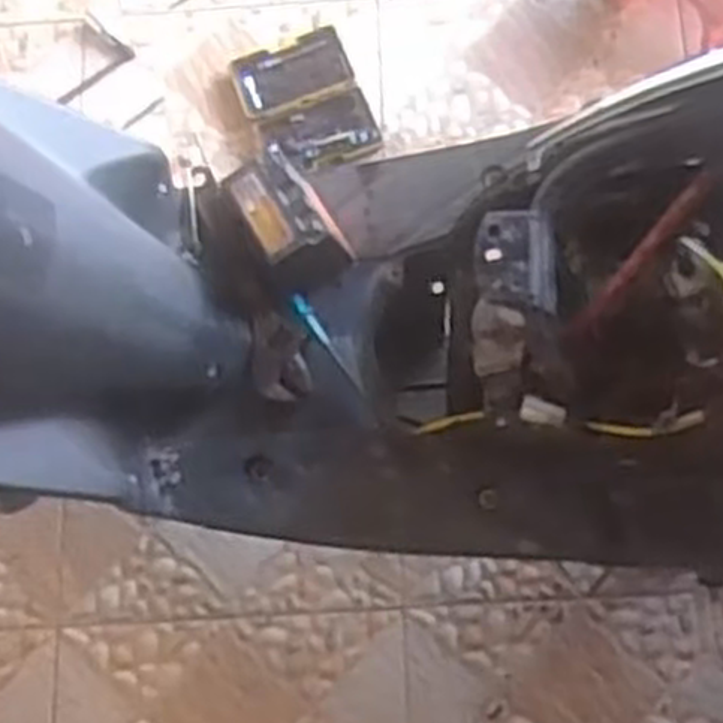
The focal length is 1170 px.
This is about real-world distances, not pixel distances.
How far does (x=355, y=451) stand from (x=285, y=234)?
0.742 feet

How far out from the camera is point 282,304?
3.887ft

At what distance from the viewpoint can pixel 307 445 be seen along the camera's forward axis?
1.189m

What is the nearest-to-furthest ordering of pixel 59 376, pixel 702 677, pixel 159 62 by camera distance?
1. pixel 59 376
2. pixel 702 677
3. pixel 159 62

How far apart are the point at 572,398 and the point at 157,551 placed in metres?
0.642

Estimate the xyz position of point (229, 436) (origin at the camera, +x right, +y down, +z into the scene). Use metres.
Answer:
(-0.131, 0.074, 1.189)

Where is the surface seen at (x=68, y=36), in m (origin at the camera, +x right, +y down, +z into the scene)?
(-0.392, -0.436, 1.573)

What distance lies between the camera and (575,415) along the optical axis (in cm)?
91.8

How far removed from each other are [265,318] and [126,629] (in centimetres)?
42.8

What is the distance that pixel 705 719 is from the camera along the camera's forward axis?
4.202 feet

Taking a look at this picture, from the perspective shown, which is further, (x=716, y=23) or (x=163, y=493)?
(x=716, y=23)

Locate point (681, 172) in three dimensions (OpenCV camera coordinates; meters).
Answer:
(0.273, -0.160, 0.978)

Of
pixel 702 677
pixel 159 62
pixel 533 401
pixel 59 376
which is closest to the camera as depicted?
pixel 533 401

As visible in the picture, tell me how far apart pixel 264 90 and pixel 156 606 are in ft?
2.150

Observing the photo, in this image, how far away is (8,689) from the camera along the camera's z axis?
1361 mm

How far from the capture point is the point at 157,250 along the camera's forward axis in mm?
1076

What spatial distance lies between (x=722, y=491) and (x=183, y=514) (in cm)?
54.6

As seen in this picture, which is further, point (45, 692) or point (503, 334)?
point (45, 692)

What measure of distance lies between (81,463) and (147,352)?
0.113 m

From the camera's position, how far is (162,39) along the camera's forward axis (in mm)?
1569

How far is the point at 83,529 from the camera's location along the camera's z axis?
1.392 meters

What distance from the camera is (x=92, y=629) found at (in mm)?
1369

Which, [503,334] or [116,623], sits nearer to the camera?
[503,334]
